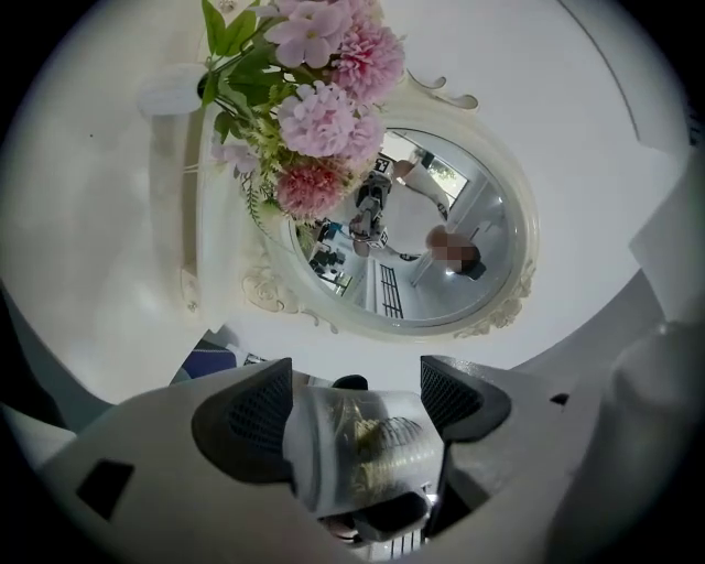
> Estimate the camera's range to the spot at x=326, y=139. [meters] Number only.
0.07
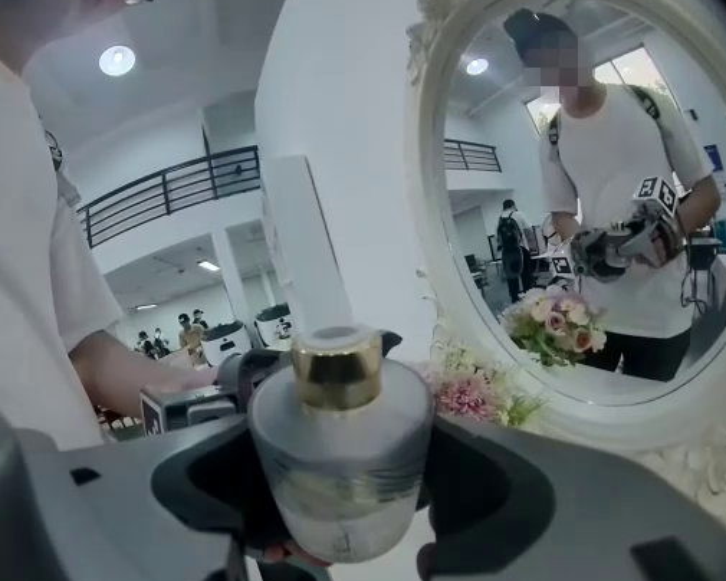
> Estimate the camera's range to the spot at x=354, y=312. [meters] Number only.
1.07
